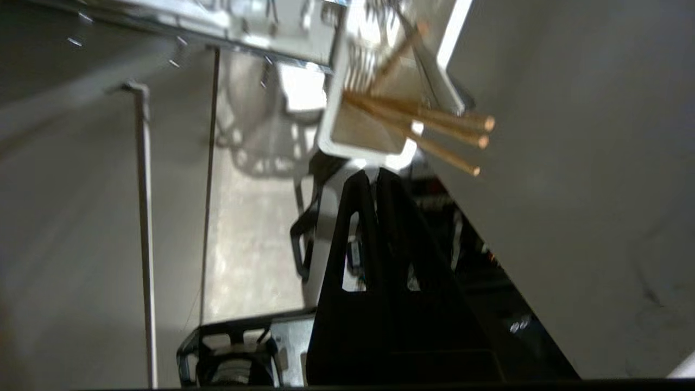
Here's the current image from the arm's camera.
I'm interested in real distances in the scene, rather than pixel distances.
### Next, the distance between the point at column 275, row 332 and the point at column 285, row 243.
64.4 centimetres

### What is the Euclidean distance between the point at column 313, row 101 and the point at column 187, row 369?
63.1 centimetres

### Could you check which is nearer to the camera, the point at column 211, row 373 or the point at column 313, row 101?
the point at column 211, row 373

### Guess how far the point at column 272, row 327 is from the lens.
44.2 centimetres

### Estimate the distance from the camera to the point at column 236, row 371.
41.8 centimetres

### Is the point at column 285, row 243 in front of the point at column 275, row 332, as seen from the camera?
no

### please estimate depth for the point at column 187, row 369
45.4 centimetres

